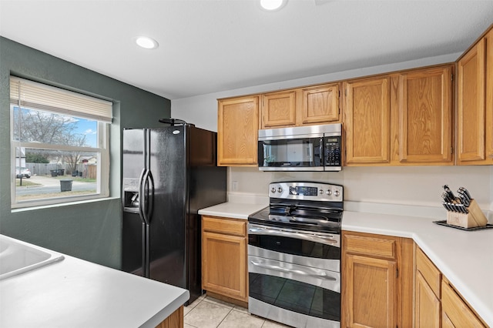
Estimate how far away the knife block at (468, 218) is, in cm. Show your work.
Endpoints: (446, 219), (487, 219)
Actual span ≈ 29.1 cm
Apparent span = 487 - 446 = 41 px
Focal length ≈ 230 px
Distance from the camera = focal length · actual span / apparent span = 230 · 29.1 / 41 = 163.2 cm
